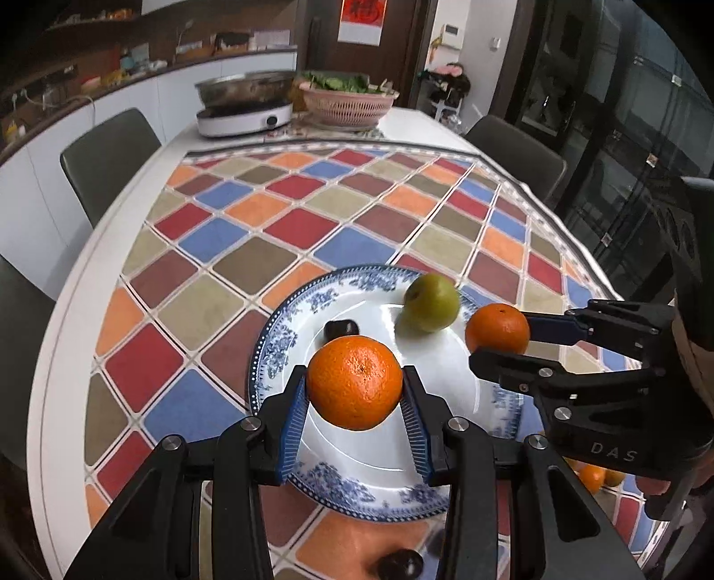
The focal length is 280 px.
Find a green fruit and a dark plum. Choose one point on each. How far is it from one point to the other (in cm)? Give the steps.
Green fruit: at (432, 302), depth ≈ 20.6 cm
Dark plum: at (342, 328), depth ≈ 20.4 cm
Gap in the image plane ≈ 7.2 cm
Depth gap = 20.6 - 20.4 = 0.2 cm
Distance = sqrt(gap in the image plane^2 + depth gap^2) = sqrt(7.2^2 + 0.2^2) = 7.2 cm
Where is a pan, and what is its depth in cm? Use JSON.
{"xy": [242, 90], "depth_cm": 42.2}
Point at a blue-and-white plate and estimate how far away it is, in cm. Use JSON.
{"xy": [286, 326], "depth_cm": 21.4}
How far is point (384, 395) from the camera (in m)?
0.10
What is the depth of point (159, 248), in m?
0.27
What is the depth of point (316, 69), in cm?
150.6
